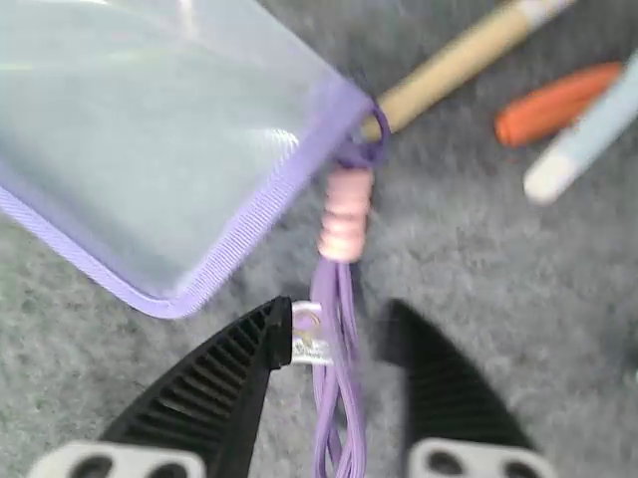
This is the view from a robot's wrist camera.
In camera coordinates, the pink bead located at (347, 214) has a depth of 17 centimetres.
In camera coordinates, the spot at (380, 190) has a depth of 17 centimetres.
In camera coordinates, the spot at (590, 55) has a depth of 16 centimetres.
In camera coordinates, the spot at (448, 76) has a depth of 16 centimetres.
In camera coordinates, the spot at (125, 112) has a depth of 18 centimetres.
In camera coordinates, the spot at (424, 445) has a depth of 8 centimetres.
